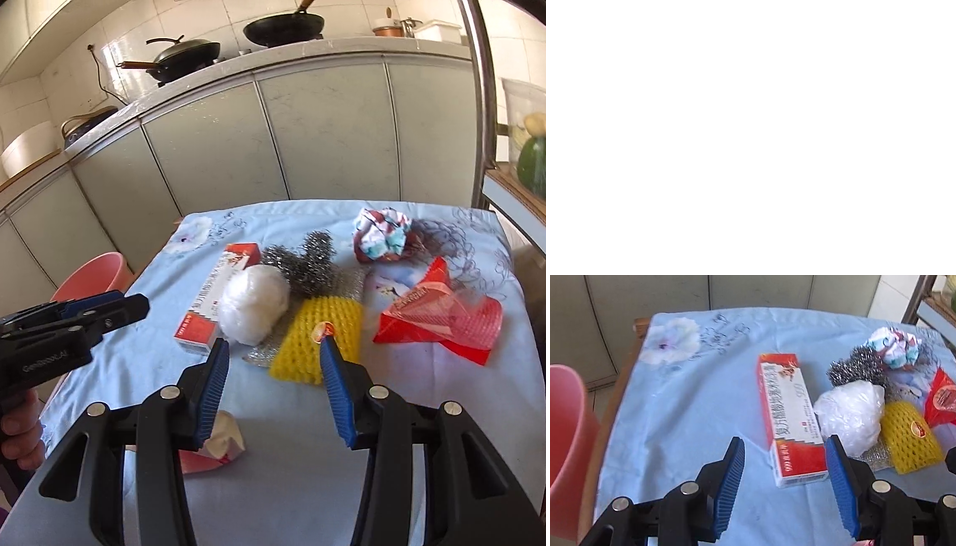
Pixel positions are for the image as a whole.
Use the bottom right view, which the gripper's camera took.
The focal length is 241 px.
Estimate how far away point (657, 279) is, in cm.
60.6
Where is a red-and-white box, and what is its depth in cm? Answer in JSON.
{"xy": [790, 422], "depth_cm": 20.0}
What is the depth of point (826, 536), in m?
0.157
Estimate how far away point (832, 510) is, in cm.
17.3
